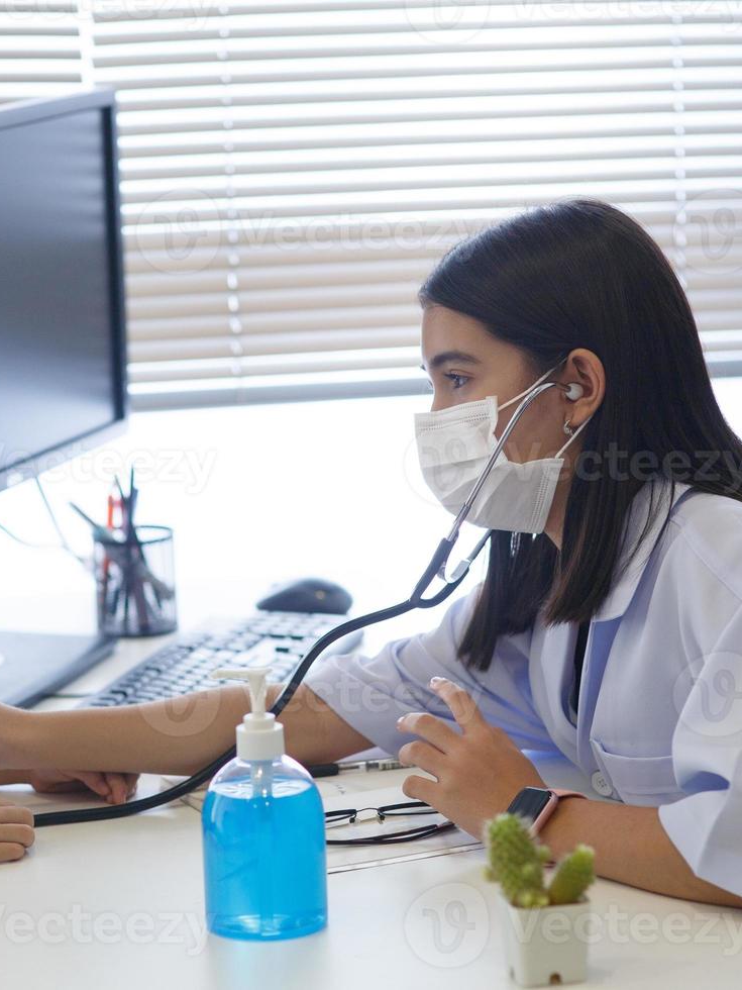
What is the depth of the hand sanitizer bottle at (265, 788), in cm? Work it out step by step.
Edge pixels: (258, 669), (266, 940)
Actual span ~ 19.7 cm
Span in the image = sqrt((266 - 258)**2 + (940 - 669)**2) = 271 px
Focal length ~ 3420 px
Distance from the camera = focal length * actual span / span in the image = 3420 * 19.7 / 271 = 248.6 cm
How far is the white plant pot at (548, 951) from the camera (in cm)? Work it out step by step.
Edge pixels: (548, 906), (548, 986)
Actual span ~ 5.7 cm
Span in the image = 986 - 906 = 80 px
Distance from the camera = focal length * actual span / span in the image = 3420 * 5.7 / 80 = 243.7 cm
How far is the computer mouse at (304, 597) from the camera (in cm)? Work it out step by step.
Edge pixels: (258, 600), (352, 604)
Actual span ~ 8.6 cm
Span in the image = sqrt((352 - 258)**2 + (604 - 600)**2) = 94 px
Distance from the camera = focal length * actual span / span in the image = 3420 * 8.6 / 94 = 312.9 cm
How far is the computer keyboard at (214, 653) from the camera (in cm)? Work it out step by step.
Edge pixels: (82, 705), (348, 620)
Actual span ~ 24.4 cm
Span in the image = sqrt((348 - 82)**2 + (705 - 620)**2) = 279 px
Distance from the camera = focal length * actual span / span in the image = 3420 * 24.4 / 279 = 299.1 cm
